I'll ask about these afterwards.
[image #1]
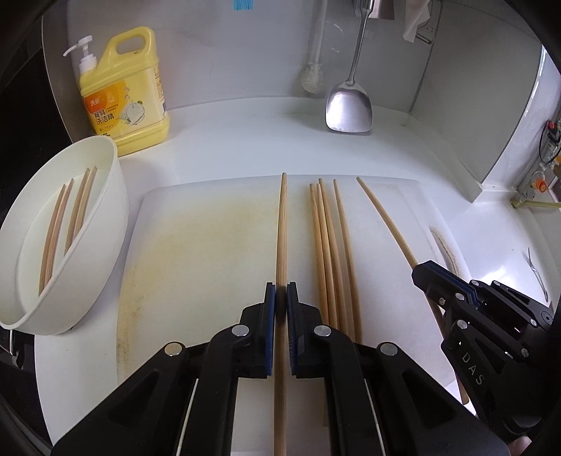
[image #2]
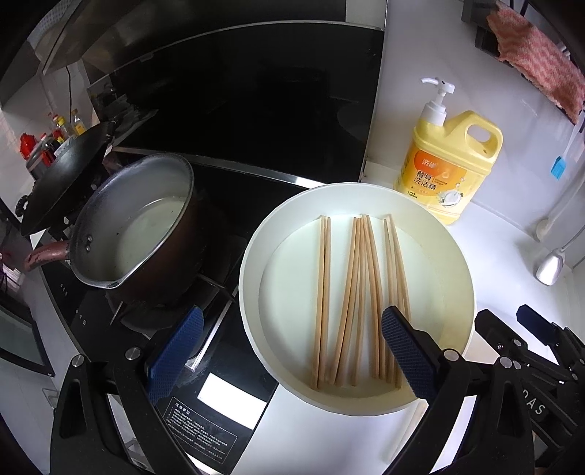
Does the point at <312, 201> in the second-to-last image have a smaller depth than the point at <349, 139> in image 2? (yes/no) Yes.
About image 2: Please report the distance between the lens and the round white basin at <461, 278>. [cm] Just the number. 23.7
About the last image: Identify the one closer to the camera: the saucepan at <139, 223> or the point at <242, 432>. point at <242, 432>
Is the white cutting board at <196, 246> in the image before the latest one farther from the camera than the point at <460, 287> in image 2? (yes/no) No.
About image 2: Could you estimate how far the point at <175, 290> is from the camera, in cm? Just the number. 23.1
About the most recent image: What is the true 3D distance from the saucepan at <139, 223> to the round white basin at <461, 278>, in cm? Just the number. 47.8
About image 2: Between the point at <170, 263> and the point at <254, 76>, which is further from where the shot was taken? point at <254, 76>
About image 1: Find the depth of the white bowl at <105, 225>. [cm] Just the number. 14.9
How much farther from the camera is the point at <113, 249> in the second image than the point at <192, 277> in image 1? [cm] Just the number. 8.8
